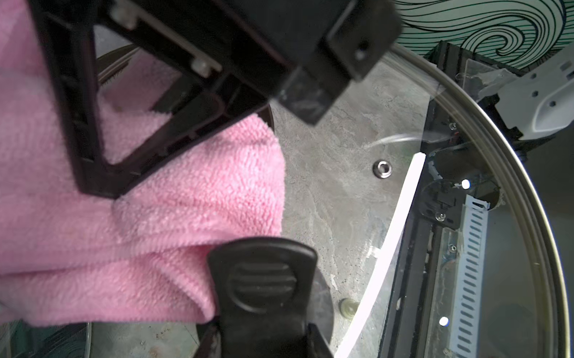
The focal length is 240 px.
**From where the camera sits, does point (193, 203) lie nearer than point (476, 13)? Answer yes or no.**
yes

**Give me the depth of point (527, 132).**
270 mm

**What's the distance to point (427, 261) from the camera position?**
392 mm

**how far is it point (527, 132) to point (476, 13)**
415 mm

**Which is the closer of the two, point (33, 323) or point (320, 3)?**
point (320, 3)

**Let me check the distance from point (33, 323) to point (193, 203).**
75 mm

**Depth reading at point (445, 237)?**
410 mm

